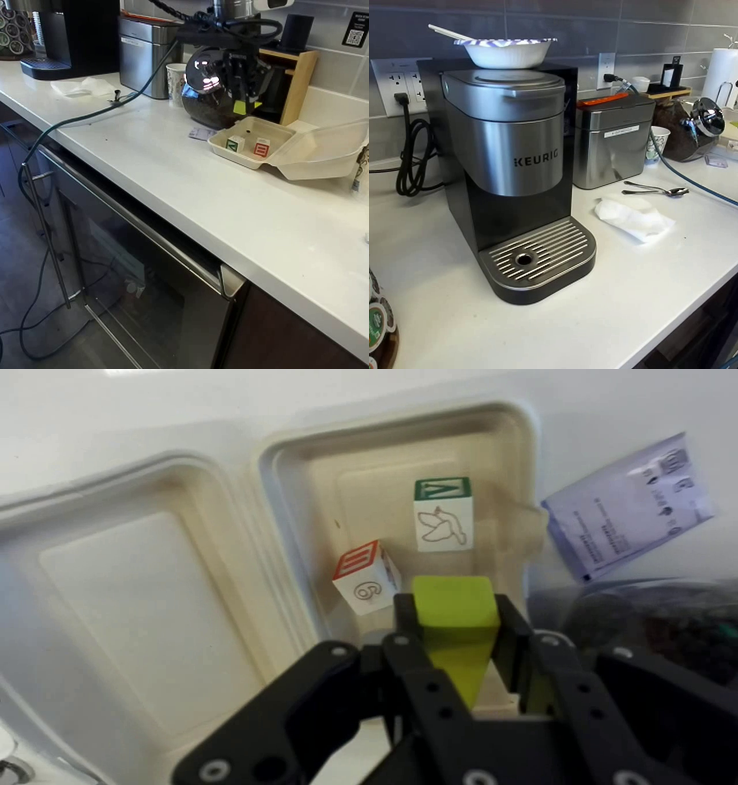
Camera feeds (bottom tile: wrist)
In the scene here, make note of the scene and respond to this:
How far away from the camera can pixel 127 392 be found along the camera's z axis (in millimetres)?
237

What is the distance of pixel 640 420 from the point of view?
0.710 feet

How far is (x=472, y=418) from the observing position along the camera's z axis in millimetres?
219

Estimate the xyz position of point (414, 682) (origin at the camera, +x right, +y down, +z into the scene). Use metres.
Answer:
(0.010, 0.024, 0.099)

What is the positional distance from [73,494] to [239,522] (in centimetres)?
7.9

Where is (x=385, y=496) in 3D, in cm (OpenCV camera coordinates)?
(0.9, -4.9, 25.3)

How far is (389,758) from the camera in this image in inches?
3.36

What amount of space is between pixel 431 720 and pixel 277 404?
0.662 feet

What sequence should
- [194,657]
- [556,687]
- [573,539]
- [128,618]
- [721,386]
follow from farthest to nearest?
[194,657], [128,618], [573,539], [721,386], [556,687]

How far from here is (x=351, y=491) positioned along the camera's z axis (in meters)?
0.25

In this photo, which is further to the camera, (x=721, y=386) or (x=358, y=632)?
(x=358, y=632)

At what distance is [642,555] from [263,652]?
0.870 feet

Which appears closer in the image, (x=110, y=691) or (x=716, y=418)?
(x=716, y=418)

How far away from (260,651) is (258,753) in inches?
9.85

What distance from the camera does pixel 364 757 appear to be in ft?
1.29

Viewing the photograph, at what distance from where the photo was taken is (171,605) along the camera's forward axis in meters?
0.28

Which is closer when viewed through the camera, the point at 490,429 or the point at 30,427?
the point at 490,429

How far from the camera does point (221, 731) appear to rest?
0.295 ft

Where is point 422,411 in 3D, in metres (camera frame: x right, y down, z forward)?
(0.027, -0.087, 0.221)

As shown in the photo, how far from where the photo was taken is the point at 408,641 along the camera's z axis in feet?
0.41

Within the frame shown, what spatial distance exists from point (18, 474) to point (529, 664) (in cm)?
32.8

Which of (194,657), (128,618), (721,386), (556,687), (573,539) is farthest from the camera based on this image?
(194,657)

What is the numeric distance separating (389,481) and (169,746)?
0.26 metres
